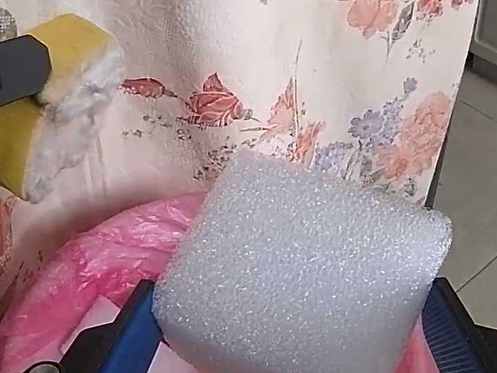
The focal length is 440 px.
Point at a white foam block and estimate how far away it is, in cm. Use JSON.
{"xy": [295, 287], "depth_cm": 11.0}
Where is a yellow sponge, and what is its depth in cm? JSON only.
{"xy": [36, 138], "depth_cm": 13.1}
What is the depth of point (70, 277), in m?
0.262
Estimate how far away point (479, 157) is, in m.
1.410
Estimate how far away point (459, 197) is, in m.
1.275
